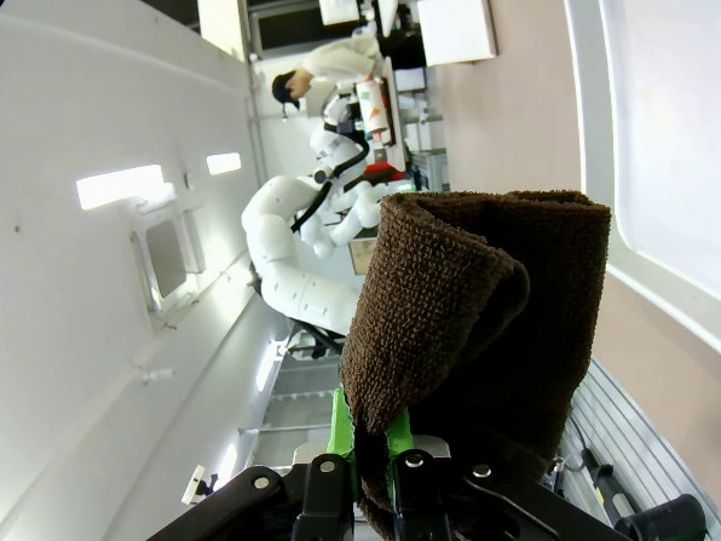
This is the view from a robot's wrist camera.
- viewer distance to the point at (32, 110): 1.663 m
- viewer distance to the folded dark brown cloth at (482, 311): 0.115 m
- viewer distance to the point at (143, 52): 2.865 m
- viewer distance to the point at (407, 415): 0.117 m
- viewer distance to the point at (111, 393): 2.171 m
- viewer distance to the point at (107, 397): 2.119 m
